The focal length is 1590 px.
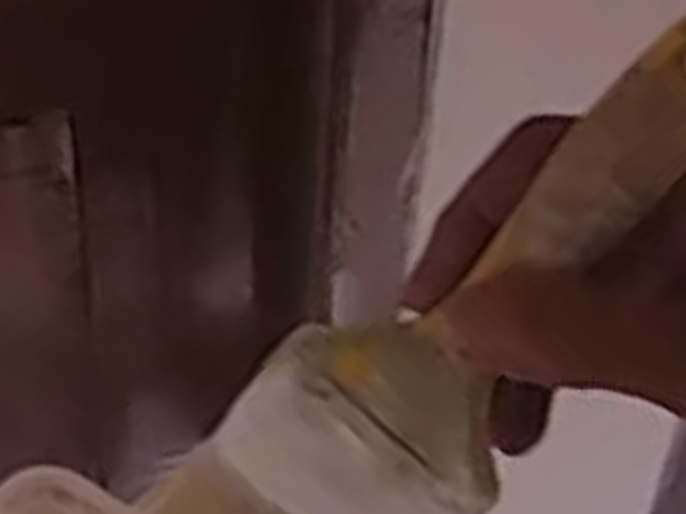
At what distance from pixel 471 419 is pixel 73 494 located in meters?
0.185

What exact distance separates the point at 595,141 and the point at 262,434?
0.108 metres

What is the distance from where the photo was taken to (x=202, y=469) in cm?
39.5

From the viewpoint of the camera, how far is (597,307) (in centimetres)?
36.1

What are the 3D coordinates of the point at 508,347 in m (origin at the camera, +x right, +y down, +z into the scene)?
(0.037, 0.020, 0.359)

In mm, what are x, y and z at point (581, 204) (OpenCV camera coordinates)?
(52, -11, 356)

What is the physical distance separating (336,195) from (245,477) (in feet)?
1.534

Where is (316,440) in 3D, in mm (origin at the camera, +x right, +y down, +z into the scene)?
(-7, 44, 385)

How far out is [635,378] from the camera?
35.8 centimetres

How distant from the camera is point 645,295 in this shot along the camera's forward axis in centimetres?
36.9

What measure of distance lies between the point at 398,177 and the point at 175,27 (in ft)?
0.508

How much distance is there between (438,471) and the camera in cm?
37.8

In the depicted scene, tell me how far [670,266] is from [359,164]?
1.585 ft

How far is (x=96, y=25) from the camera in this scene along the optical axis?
0.760 m

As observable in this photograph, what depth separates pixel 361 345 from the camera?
15.00 inches

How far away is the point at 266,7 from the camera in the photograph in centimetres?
76.8

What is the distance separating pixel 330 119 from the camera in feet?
2.701

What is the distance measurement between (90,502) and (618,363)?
21.7 centimetres
